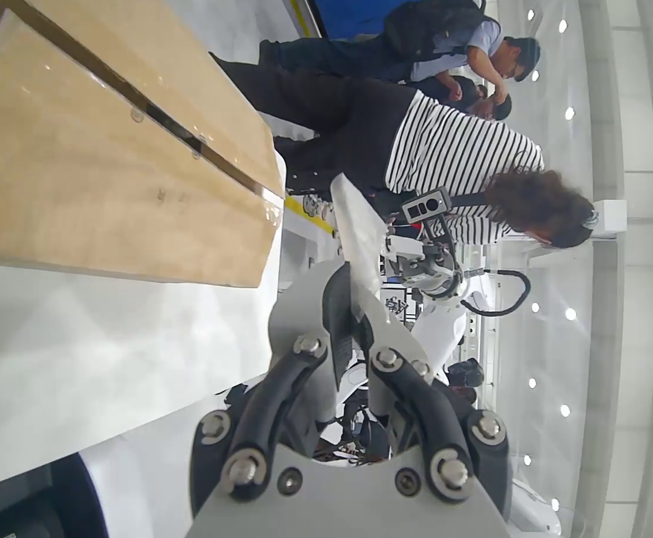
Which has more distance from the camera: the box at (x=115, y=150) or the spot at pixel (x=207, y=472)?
The box at (x=115, y=150) sits farther back.
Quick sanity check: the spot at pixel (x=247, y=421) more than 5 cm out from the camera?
yep
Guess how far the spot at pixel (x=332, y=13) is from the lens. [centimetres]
It's roughly 231.3 cm from the lens.
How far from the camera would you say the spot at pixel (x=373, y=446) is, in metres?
The spot at pixel (x=373, y=446) sits about 2.700 m away.
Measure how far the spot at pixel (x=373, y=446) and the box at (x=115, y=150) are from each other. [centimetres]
It's about 319.3 cm.
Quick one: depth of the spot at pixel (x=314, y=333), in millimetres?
The depth is 92 mm.
